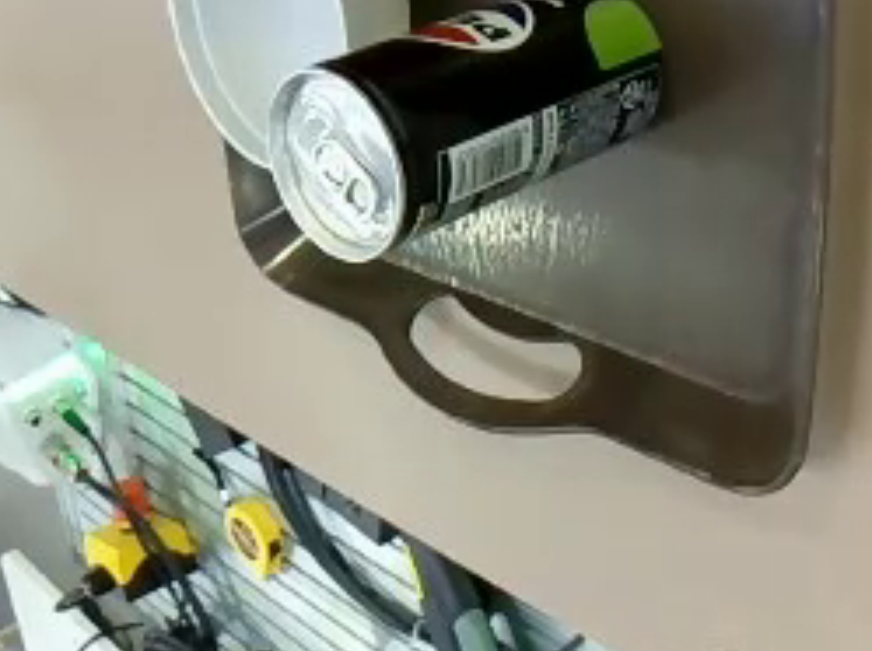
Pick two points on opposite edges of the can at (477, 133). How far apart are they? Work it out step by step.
True size: about 4.9 cm
Endpoints: (426, 26), (506, 194)
Size in pixels = sqrt((506 - 426)^2 + (194 - 26)^2) = 186 px
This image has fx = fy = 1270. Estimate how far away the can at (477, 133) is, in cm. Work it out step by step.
Depth = focal length * true size / size in pixels = 1270 * 4.9 / 186 = 33.5 cm
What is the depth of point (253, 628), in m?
1.140
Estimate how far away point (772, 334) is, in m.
0.377
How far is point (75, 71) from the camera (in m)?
0.696
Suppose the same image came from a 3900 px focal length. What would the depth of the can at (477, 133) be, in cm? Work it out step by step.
Depth = focal length * true size / size in pixels = 3900 * 4.9 / 186 = 102.7 cm
